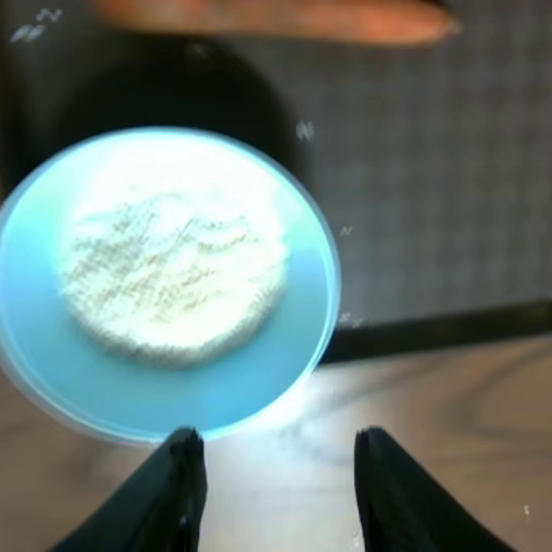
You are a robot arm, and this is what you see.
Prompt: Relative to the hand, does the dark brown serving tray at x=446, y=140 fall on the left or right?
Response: Right, I think.

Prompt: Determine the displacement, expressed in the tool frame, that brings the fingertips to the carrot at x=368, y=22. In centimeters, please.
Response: In the end effector's frame, the offset from the fingertips to the carrot at x=368, y=22 is 3.5 centimeters to the right, 7.6 centimeters up and 13.4 centimeters forward.

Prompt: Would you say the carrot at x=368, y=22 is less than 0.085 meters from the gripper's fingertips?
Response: No

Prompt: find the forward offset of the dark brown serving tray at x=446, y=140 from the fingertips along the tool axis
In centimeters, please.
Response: The dark brown serving tray at x=446, y=140 is 14.8 centimeters ahead.

